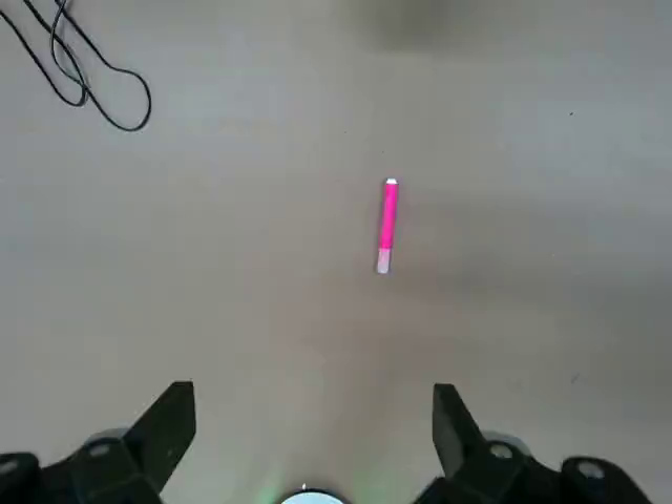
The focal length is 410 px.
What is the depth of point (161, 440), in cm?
11.5
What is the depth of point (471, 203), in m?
0.56
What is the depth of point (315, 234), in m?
0.58
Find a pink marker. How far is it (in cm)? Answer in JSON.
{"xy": [386, 226], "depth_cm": 56.6}
